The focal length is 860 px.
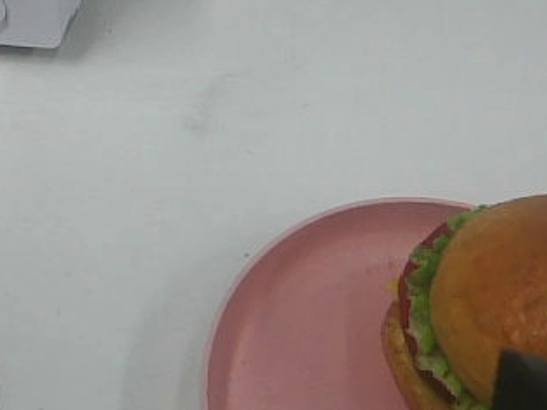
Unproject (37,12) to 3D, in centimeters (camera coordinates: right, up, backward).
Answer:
(-13.7, 11.2, -49.7)

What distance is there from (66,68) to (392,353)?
0.281 metres

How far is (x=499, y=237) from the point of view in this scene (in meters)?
0.329

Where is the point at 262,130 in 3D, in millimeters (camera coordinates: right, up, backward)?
(-7, 44, -506)

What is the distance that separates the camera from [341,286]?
1.397 ft

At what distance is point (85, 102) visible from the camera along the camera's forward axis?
51.2 cm

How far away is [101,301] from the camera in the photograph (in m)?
0.421

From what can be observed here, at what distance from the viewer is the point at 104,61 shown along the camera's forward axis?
1.764 ft

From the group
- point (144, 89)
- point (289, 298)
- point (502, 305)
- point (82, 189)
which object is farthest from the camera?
point (144, 89)

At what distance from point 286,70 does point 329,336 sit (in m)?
0.200

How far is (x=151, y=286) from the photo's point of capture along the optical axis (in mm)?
429

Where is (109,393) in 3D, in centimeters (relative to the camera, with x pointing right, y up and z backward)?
(-7.4, -8.5, -39.0)

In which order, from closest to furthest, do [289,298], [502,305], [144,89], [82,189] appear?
[502,305] < [289,298] < [82,189] < [144,89]

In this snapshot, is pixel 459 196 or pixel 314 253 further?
pixel 459 196

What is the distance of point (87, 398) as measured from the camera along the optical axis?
1.272ft

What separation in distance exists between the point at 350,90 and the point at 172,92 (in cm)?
11.0

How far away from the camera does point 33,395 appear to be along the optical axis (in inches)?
15.26

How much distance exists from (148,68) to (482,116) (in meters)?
0.207

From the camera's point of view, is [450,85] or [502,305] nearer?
[502,305]

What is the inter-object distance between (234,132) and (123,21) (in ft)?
0.410

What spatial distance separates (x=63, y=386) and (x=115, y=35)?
0.829 feet

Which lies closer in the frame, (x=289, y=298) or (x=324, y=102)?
(x=289, y=298)

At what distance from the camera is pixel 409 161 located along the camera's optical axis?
49.6cm
